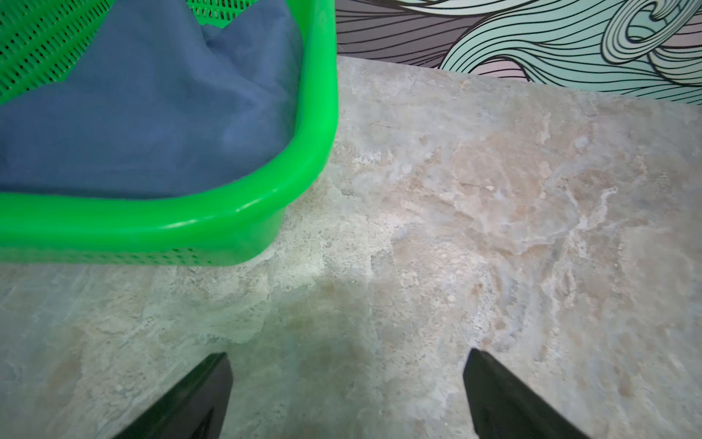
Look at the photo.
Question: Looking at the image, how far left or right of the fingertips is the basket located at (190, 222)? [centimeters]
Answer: 4.9 cm left, roughly.

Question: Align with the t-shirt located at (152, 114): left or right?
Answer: Left, no doubt.

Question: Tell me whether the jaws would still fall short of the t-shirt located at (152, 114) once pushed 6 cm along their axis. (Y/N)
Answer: Y

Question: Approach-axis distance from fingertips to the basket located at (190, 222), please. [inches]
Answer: 0.2 in.

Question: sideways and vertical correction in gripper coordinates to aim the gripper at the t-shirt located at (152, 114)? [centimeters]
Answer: It's 12.7 cm left and 7.4 cm up in the gripper's frame.

